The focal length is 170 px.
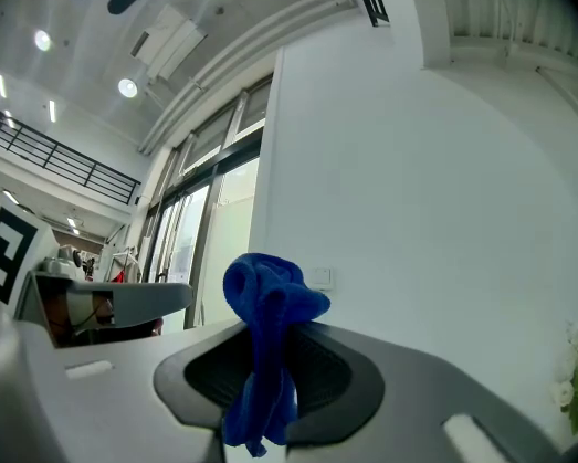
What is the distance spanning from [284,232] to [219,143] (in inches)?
93.75

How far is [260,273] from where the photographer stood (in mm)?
97

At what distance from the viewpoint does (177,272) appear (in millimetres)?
1680

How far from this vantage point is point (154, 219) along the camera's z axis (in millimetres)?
2793

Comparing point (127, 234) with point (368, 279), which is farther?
point (127, 234)

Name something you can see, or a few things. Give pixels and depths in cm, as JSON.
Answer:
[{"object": "cloth", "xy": [265, 301], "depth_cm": 8.7}]

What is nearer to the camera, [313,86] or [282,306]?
[282,306]

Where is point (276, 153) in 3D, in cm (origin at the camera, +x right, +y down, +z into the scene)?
(-6.8, -47.8, 96.1)

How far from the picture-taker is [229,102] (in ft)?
9.359

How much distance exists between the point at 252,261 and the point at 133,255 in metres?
3.336

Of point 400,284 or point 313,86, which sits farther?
point 313,86

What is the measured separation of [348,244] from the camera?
23.79 inches

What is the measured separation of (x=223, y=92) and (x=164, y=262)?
3.377 meters

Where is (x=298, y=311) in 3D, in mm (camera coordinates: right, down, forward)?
(6, 47, 93)

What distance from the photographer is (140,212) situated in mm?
2873

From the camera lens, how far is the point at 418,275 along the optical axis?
18.05 inches

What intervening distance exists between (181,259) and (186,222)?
0.506 metres

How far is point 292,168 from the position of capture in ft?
2.816
